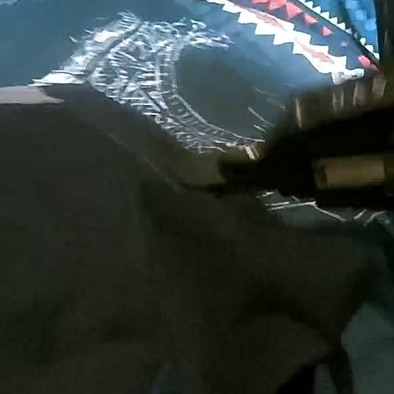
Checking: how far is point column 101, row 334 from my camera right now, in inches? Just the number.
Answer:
6.1
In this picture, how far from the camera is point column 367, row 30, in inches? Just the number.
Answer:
20.7
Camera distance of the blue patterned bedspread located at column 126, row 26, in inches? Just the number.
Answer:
17.3
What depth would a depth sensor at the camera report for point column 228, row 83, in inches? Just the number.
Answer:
14.6
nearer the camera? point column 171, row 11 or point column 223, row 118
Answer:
point column 223, row 118
